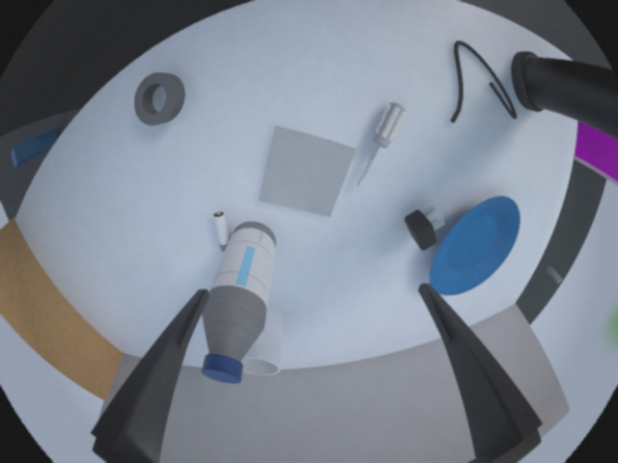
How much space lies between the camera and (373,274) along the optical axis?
0.993 feet

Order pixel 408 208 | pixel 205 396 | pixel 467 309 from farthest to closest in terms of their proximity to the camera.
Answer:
pixel 205 396 > pixel 467 309 > pixel 408 208

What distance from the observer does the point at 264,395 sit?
1.471 feet

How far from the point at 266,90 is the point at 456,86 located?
0.672 ft

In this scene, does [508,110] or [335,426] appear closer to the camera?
[508,110]

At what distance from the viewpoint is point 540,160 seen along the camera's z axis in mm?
194

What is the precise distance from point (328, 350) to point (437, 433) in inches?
13.99

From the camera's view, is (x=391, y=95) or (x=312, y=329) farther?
(x=312, y=329)

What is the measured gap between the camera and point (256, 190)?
0.23 metres

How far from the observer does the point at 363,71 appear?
0.16 metres

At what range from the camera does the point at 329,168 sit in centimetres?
21.1

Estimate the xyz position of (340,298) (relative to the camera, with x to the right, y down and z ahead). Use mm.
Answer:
(50, 108, 330)

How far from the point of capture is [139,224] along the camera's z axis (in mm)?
240

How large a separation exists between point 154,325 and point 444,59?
2.344 feet

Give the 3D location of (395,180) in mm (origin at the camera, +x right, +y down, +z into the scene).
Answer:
(97, -57, 223)

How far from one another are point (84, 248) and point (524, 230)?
0.89 metres

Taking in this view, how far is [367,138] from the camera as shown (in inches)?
7.77
